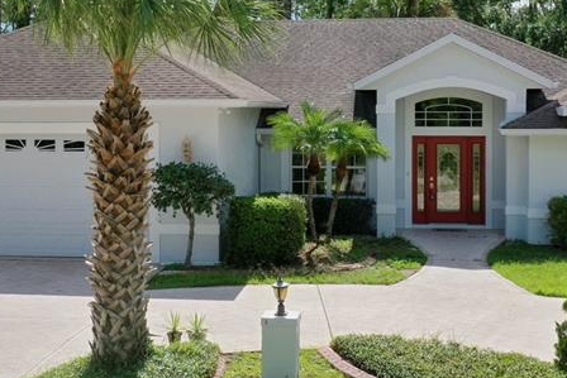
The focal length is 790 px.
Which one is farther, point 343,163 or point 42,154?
point 343,163

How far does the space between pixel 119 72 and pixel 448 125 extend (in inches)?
458

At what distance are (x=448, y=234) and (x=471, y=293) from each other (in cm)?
533

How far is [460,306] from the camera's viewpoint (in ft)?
38.3

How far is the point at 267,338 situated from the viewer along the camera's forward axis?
812 cm

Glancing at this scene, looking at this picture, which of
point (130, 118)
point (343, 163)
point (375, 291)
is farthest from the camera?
point (343, 163)

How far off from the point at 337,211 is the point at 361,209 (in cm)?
57

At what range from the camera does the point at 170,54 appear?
1510 centimetres

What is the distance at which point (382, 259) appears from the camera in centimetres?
1506

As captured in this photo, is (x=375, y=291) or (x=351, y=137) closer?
(x=375, y=291)

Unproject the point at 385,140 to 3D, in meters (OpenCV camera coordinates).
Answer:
(2.25, -1.08, 17.37)

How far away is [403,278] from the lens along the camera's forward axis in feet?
44.4

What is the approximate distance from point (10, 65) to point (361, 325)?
30.8ft

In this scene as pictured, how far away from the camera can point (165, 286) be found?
12.9 m

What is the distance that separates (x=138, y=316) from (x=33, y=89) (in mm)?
7800

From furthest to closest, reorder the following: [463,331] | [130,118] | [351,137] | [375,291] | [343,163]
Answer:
1. [343,163]
2. [351,137]
3. [375,291]
4. [463,331]
5. [130,118]

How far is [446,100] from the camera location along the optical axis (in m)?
18.1

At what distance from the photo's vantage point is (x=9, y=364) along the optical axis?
8.97m

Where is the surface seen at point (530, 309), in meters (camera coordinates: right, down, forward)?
(3.58, 1.72, 11.56)

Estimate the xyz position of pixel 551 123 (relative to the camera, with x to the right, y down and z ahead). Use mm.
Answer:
(5488, -1361, 16117)

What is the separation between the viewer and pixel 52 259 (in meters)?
15.0

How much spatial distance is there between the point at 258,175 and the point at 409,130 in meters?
3.65

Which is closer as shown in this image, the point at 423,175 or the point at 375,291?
the point at 375,291
